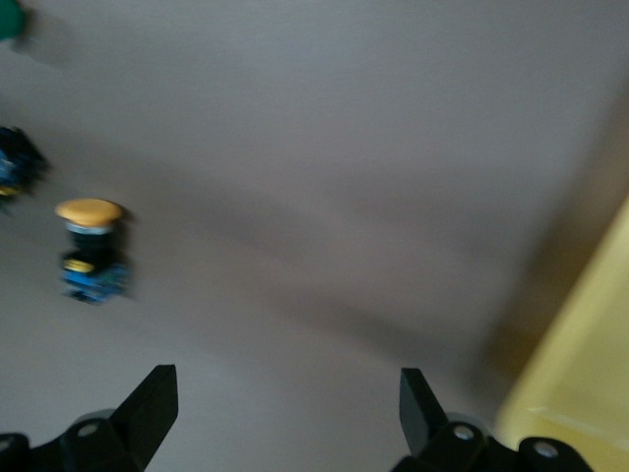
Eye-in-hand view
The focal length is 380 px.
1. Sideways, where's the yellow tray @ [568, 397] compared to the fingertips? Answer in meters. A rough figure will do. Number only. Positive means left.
-0.18
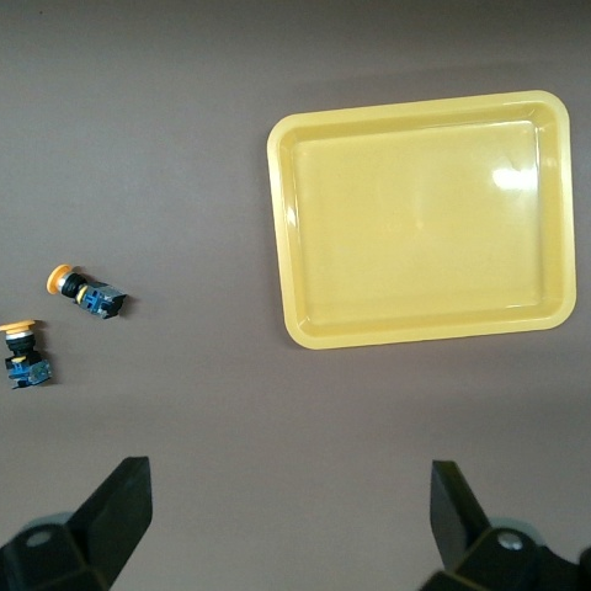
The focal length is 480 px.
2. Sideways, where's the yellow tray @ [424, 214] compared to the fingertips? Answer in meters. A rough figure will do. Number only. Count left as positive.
-0.13
